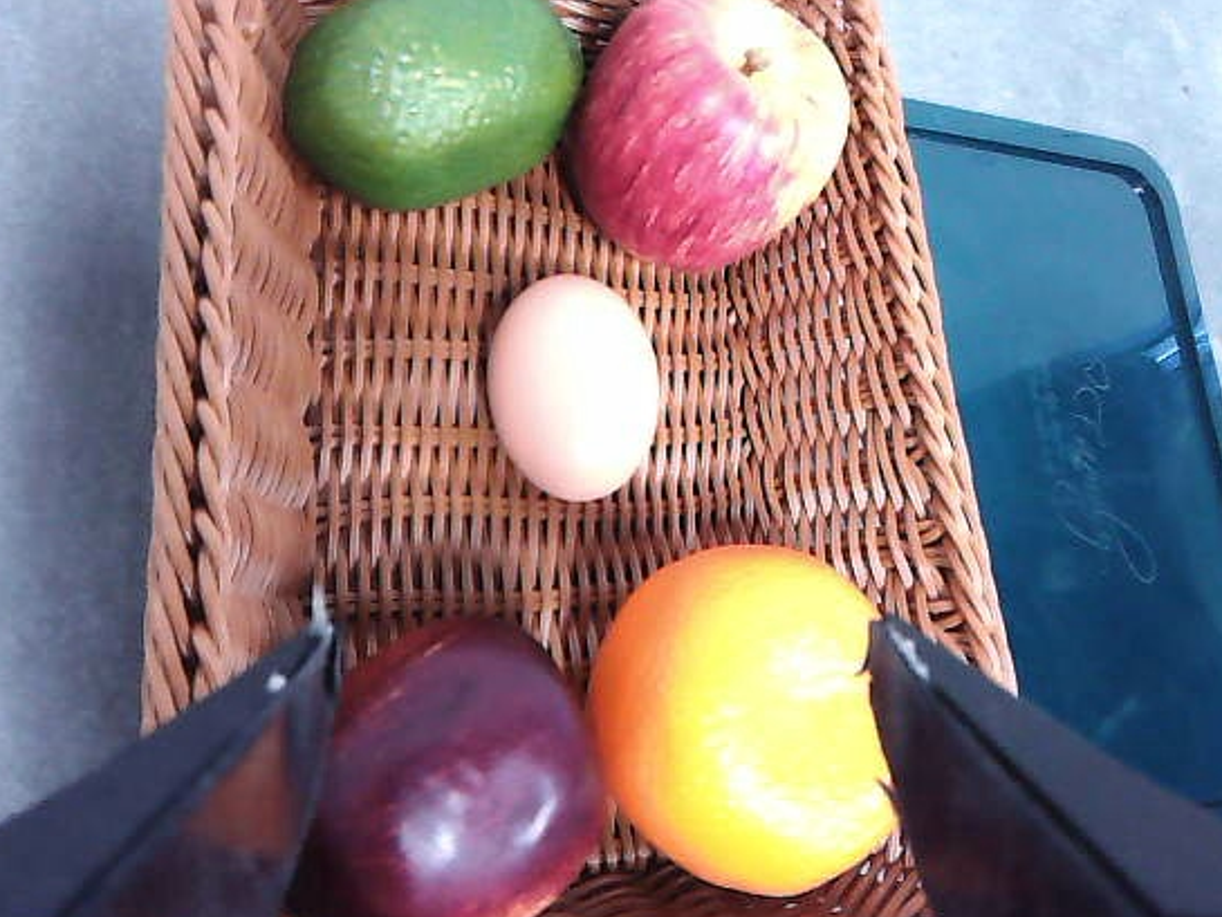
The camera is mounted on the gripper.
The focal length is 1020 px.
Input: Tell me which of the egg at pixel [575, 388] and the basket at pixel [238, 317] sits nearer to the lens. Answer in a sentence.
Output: The nearer to the camera, of the egg at pixel [575, 388] and the basket at pixel [238, 317], is the basket.
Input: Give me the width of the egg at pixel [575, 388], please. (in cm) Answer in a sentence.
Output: The real width of the egg at pixel [575, 388] is roughly 4.3 cm.
